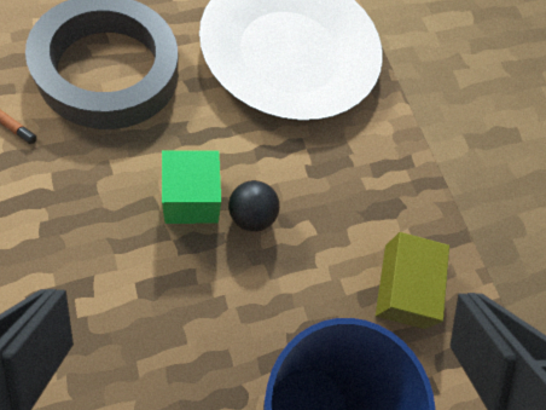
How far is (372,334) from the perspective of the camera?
0.247m

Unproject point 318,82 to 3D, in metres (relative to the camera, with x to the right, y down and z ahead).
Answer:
(0.038, -0.103, 0.421)

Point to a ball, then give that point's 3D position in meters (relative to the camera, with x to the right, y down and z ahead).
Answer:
(254, 206), at (-0.012, 0.001, 0.333)

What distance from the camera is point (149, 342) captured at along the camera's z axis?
0.321m

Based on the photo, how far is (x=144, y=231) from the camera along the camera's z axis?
0.351 metres

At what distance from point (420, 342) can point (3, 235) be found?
0.296m

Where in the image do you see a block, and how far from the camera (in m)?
[191, 186], 0.328 m

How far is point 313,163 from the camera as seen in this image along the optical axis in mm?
393

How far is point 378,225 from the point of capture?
1.245 feet

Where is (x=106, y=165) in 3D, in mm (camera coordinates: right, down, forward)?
(-121, -29, 367)

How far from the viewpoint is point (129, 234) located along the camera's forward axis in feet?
1.143

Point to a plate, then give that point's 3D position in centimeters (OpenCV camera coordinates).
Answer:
(290, 45), at (1.5, -13.7, 43.2)

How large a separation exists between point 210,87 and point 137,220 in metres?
0.128

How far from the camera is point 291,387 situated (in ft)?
1.045

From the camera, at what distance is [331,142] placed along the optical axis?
0.404 m
